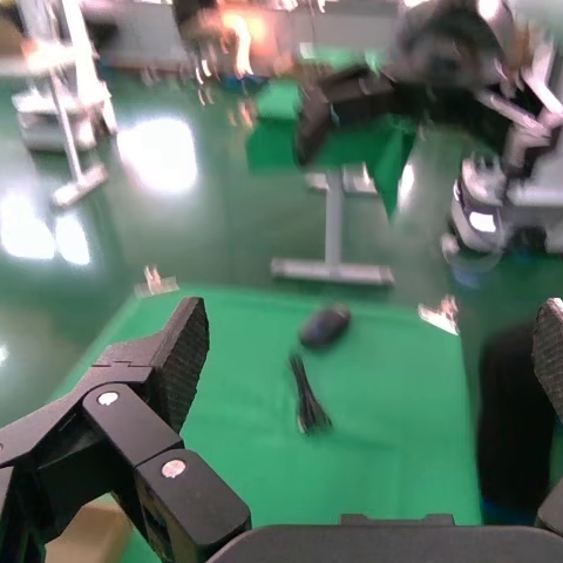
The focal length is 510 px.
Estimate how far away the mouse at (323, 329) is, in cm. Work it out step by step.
Physical span ≈ 9.2 cm
Edges: (304, 346), (347, 308)
Span in the image = √((347 − 304)² + (346 − 308)²) = 57 px
Depth = focal length × physical span ÷ span in the image = 510 × 9.2 ÷ 57 = 82.3 cm
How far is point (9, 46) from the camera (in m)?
2.47
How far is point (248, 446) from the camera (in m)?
0.64
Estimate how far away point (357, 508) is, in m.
0.57
